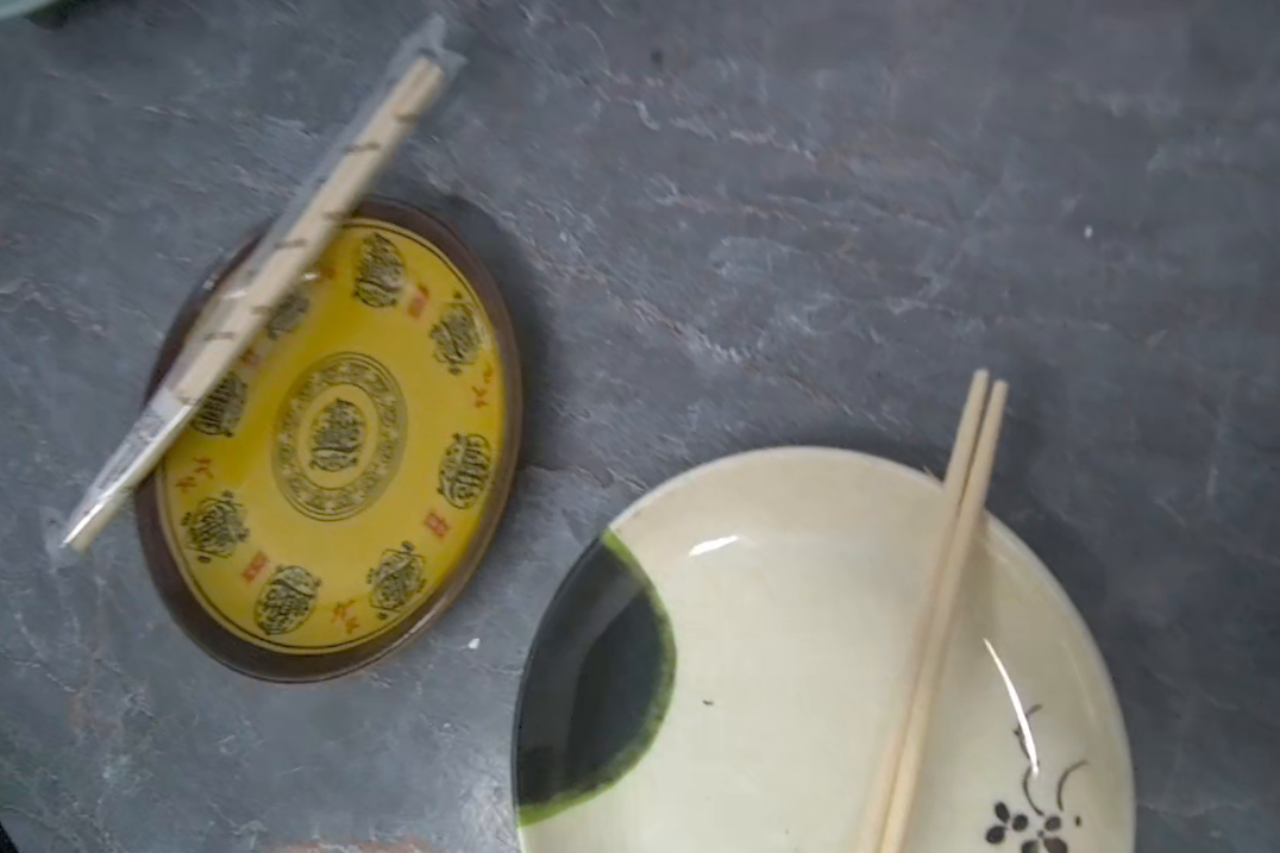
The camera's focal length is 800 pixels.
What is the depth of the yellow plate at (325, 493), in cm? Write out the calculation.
Real size ≈ 14.4 cm
Opposite edges: (210, 652), (494, 288)
Size in the image = √((494 - 210)² + (652 - 288)²) = 462 px
Distance from the camera = focal length × real size / size in the image = 800 × 14.4 / 462 = 24.9 cm
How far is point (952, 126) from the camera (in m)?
0.225
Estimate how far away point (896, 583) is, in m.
0.205
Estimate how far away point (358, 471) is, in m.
0.267
